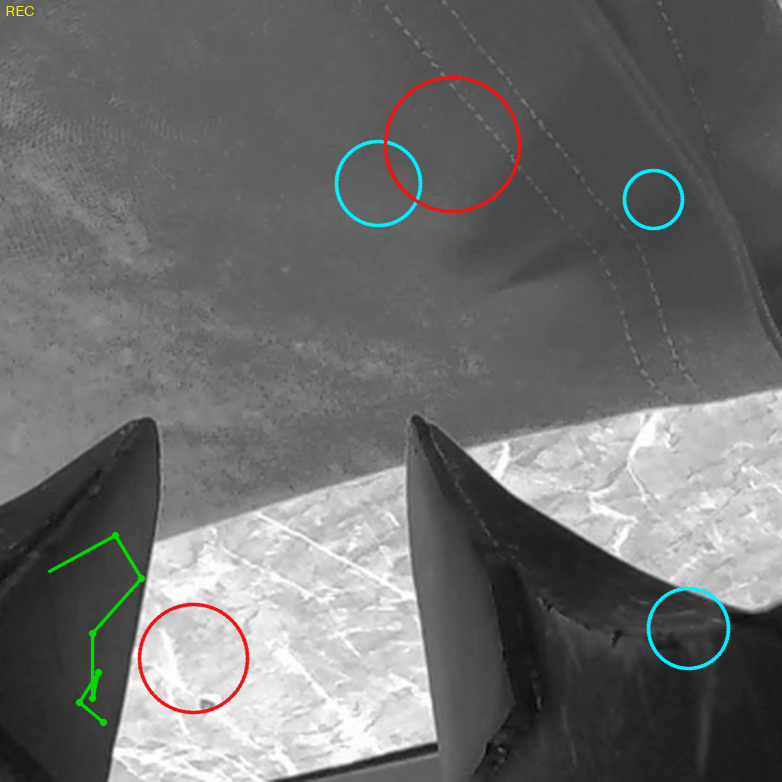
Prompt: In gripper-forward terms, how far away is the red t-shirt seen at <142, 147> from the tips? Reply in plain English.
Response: Roughly 36 millimeters ahead of the tips.

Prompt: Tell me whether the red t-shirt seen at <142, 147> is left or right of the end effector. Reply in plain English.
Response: Left, no doubt.

